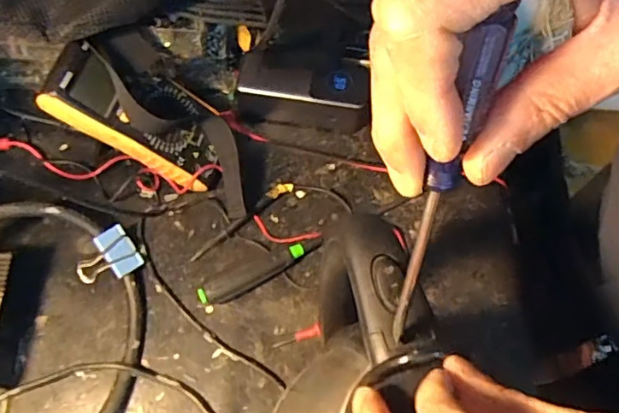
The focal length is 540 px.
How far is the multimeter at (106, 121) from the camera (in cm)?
48.7
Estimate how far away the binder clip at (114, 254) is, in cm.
47.7
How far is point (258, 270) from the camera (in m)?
0.469
